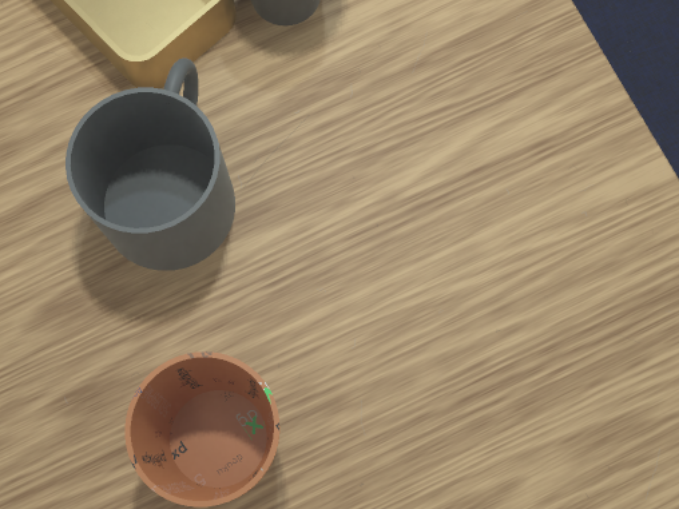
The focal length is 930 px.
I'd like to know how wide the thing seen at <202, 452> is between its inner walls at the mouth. About 80 millimetres
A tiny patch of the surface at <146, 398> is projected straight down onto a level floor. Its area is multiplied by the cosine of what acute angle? About 84°
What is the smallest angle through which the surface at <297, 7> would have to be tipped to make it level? About 84°
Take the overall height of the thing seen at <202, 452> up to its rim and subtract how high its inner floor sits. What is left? About 70 millimetres
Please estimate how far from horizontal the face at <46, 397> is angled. About 0°
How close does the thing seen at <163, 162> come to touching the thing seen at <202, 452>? About 73 millimetres
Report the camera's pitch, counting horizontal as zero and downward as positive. About 74°
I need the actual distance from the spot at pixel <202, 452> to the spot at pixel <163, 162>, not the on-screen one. About 197 millimetres
